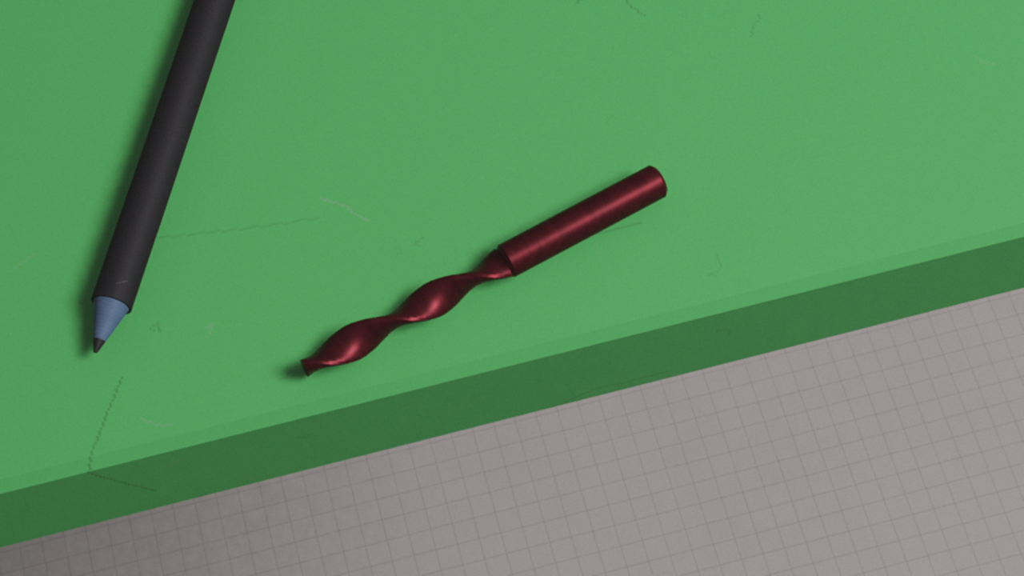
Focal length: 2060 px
Which is at a greater distance from the camera, the point at [10, 547] or the point at [30, 148]? Answer in a sentence. As for the point at [10, 547] and the point at [30, 148], the farther away is the point at [10, 547].
Which is at a greater distance from the camera, the point at [926, 418] or the point at [182, 75]? Answer in a sentence. As for the point at [926, 418] and the point at [182, 75], the farther away is the point at [926, 418].
Which is at a greater distance from the camera, the point at [522, 255] or the point at [1006, 384]? Answer in a sentence. As for the point at [522, 255] and the point at [1006, 384], the farther away is the point at [1006, 384].
Q: distance between the point at [10, 547] and the point at [182, 75]? In cm, please. A rough figure will do. Answer in a sentence. The real-world distance between the point at [10, 547] and the point at [182, 75] is approximately 85 cm.
